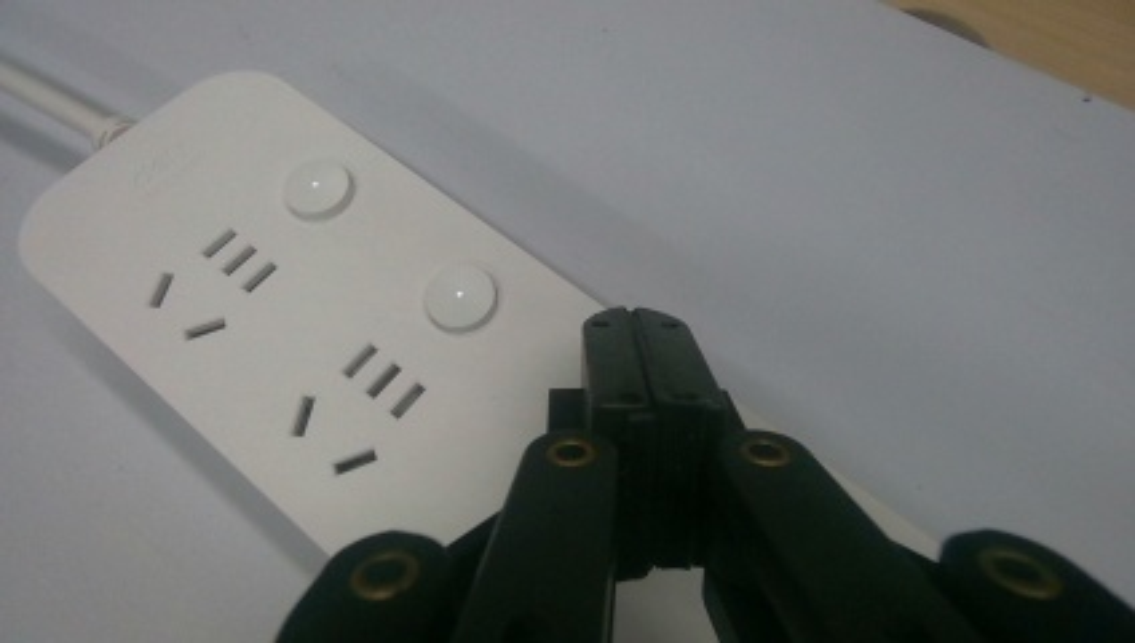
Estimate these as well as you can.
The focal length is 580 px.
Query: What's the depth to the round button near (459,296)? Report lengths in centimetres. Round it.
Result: Roughly 12 centimetres.
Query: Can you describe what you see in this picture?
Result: My closed black gripper is over a white power strip with slotted sockets and two round buttons, lying on a pale surface.
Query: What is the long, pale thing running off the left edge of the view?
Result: It's a power cord.
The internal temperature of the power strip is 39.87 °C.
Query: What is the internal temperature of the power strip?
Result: The power strip's internal temperature is 39.87 °C.
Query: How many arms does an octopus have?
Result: An octopus has eight arms.
